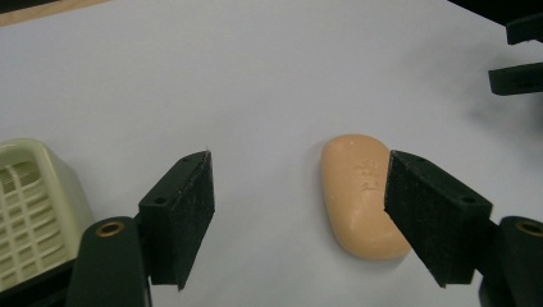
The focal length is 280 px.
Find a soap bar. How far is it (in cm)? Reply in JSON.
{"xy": [355, 156], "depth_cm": 19.3}
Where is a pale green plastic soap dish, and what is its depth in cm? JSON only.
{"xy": [46, 215], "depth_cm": 16.2}
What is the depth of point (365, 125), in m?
0.24
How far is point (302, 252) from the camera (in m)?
0.17
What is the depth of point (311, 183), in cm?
20.4
